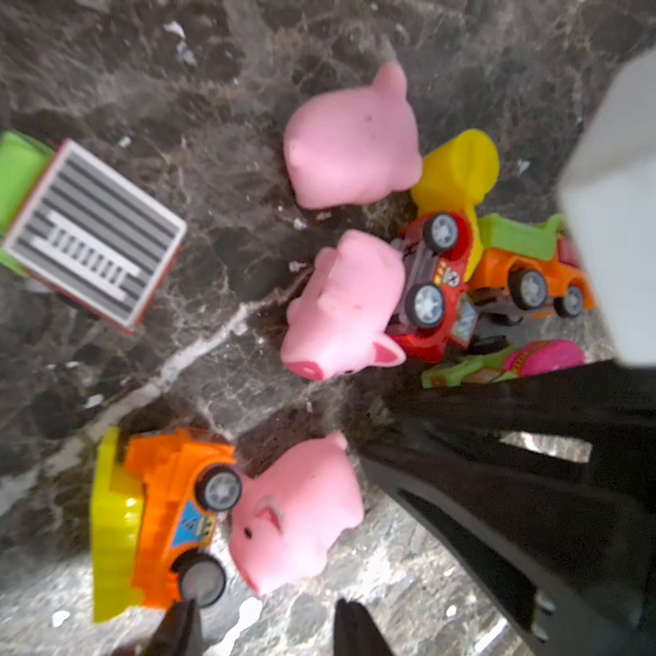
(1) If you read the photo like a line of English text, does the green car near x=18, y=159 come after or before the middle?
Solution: before
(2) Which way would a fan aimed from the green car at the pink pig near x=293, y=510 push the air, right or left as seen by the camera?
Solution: right
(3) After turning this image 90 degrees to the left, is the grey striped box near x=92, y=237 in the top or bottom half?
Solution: bottom
